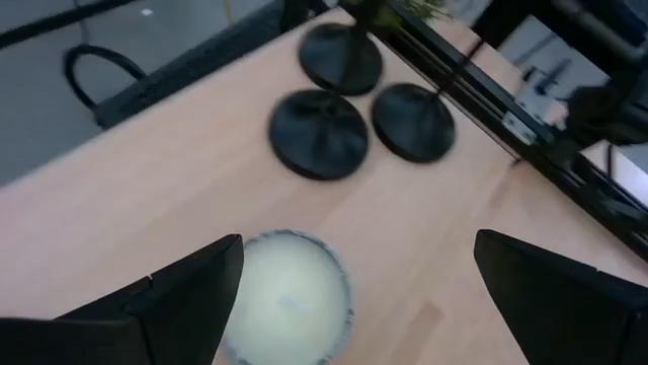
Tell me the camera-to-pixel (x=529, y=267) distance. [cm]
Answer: approx. 8.2 centimeters
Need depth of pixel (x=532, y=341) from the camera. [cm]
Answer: approx. 8.1 centimeters
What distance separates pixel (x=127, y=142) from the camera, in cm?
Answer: approx. 17.4 centimeters
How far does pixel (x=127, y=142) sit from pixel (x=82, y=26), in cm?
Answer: approx. 161.4 centimeters
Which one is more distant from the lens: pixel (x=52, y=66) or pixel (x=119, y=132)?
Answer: pixel (x=52, y=66)
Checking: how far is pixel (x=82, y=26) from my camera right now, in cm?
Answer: approx. 134.6 centimeters
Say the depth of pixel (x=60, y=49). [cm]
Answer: approx. 127.8 centimeters
